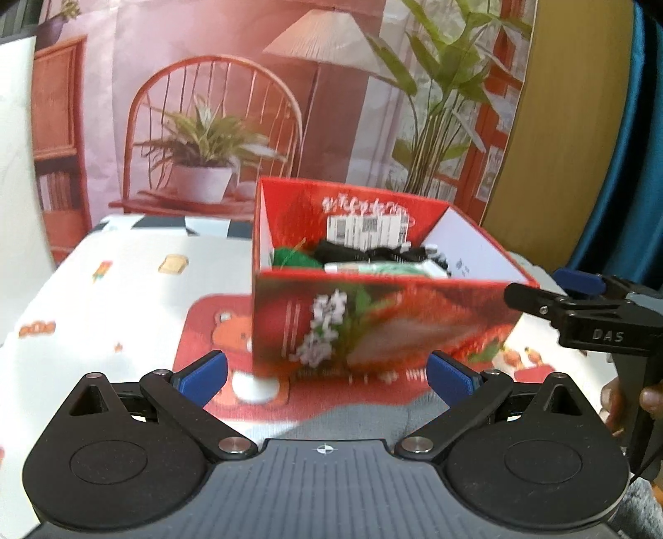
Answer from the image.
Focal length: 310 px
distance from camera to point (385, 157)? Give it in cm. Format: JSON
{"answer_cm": 65.9}
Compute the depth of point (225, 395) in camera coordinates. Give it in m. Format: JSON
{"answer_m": 0.268}
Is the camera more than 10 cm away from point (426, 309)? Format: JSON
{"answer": true}
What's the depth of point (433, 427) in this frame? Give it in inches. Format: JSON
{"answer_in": 2.6}
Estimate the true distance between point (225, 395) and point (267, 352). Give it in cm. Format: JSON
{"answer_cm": 6.2}
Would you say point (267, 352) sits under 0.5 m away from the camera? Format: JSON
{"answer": true}
